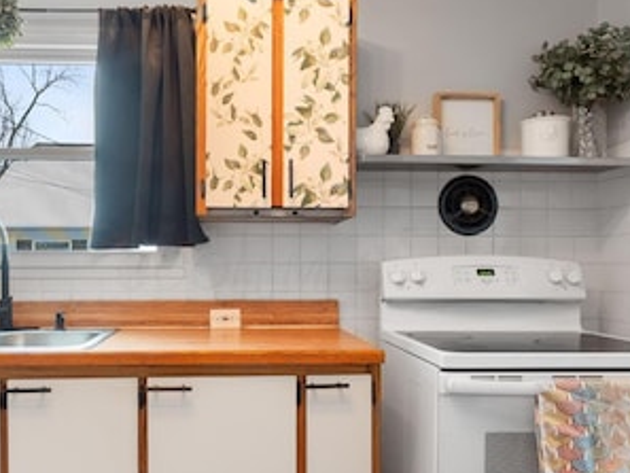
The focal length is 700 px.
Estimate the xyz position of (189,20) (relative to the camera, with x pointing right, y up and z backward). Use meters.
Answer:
(-0.47, 0.80, -2.62)

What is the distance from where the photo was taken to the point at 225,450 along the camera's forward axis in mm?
1983

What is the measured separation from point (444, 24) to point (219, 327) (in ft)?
4.95

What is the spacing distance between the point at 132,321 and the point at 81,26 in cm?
116

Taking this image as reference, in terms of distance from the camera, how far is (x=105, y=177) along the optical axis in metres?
2.54

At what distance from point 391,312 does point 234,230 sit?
68 cm

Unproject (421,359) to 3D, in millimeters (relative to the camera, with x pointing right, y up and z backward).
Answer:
(314, -374, -2137)

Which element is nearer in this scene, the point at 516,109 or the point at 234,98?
the point at 234,98

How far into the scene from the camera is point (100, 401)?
1938 millimetres

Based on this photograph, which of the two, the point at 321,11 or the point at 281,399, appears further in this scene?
the point at 321,11

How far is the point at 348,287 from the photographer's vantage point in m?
2.79

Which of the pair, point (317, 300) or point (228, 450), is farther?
point (317, 300)

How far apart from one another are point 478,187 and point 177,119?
1229 mm

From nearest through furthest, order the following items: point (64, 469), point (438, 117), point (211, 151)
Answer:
point (64, 469), point (211, 151), point (438, 117)

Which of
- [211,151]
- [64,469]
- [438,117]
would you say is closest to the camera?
[64,469]

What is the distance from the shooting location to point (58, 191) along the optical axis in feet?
8.80

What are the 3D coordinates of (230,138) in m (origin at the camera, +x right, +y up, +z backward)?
(-0.29, 0.33, -2.36)

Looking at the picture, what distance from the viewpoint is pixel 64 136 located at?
2.72m

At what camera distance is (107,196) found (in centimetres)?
253

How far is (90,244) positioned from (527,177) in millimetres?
1760

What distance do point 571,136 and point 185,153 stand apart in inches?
59.5

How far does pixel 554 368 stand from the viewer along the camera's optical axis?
6.57 ft

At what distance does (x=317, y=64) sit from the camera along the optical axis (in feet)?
7.86
